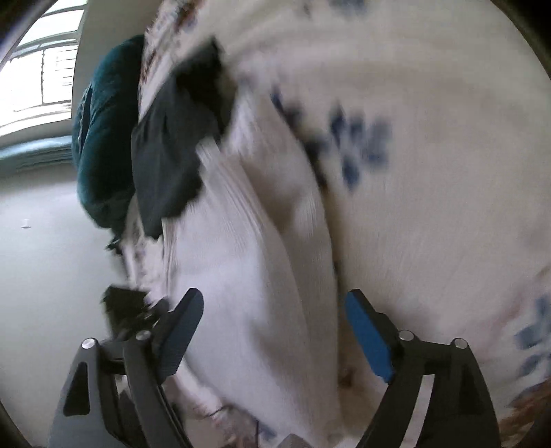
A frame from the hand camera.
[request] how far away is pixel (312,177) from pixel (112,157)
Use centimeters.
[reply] 70.8 cm
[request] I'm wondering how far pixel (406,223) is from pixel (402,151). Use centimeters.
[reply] 4.7 cm
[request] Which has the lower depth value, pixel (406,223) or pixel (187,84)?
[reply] pixel (406,223)
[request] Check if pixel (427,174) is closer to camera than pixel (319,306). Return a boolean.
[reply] true
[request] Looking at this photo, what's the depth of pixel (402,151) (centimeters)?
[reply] 11.2 cm
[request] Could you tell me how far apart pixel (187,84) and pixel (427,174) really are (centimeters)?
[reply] 26.2 cm
